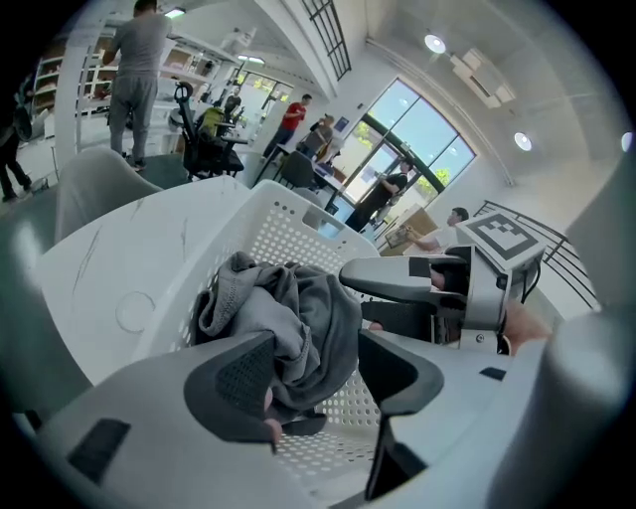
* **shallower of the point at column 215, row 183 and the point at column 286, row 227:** point at column 286, row 227
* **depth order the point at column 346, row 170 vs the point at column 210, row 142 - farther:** point at column 346, row 170
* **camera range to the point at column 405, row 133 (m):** 3.281
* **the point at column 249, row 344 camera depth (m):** 0.079
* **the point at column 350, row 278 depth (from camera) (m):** 0.106
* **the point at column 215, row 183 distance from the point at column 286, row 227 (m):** 0.445
